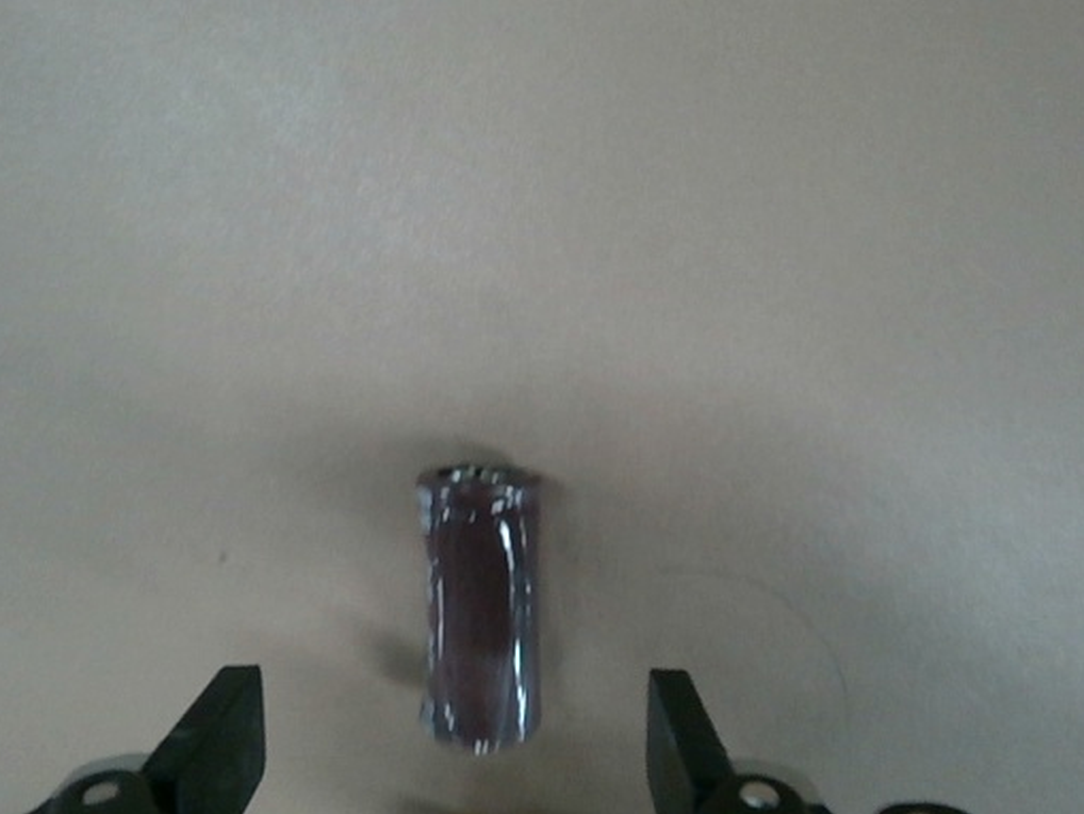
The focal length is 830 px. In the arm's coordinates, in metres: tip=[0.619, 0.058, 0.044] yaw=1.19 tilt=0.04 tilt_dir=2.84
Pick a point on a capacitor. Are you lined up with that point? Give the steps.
Capacitor: at (480, 604)
Where the gripper would land: (461, 680)
Gap right in the picture ≈ 0.006 m
Gap up in the picture ≈ 0.018 m
Picture right, in the arm's axes = (cos(yaw), sin(yaw)) = (cos(1.19), sin(1.19)) = (0.372, 0.928)
Picture up, in the arm's axes = (-sin(yaw), cos(yaw)) = (-0.928, 0.372)
Move = gap right × picture right + gap up × picture up = 0.006 × (0.372, 0.928) + 0.018 × (-0.928, 0.372) = (-0.014, 0.012) m
Goal = tip + move = (0.619, 0.058) + (-0.014, 0.012) = (0.605, 0.070) m
Distance to move = √((-0.014)² + 0.012²) = 0.018 m
Lined up (within 0.02 m)? 0.018 < 0.02, so yes
